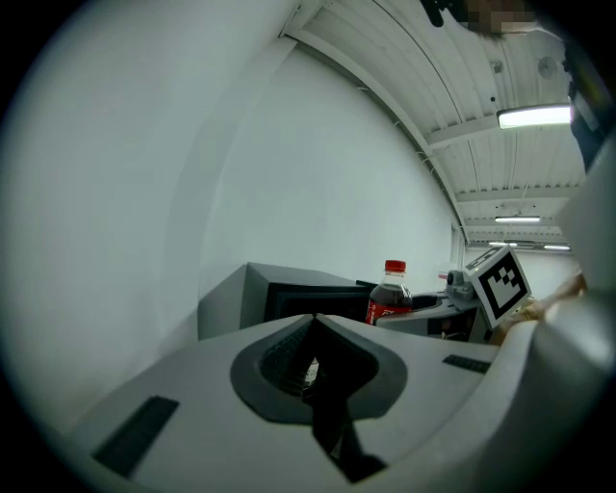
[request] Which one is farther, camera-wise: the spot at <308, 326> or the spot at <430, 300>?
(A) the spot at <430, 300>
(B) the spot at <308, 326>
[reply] (A)
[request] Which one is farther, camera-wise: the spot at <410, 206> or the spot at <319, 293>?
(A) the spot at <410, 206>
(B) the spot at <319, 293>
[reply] (A)
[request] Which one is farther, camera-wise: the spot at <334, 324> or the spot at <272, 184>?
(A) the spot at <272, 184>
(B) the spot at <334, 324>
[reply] (A)
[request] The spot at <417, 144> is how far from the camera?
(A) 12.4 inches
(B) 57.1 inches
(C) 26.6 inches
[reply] (B)
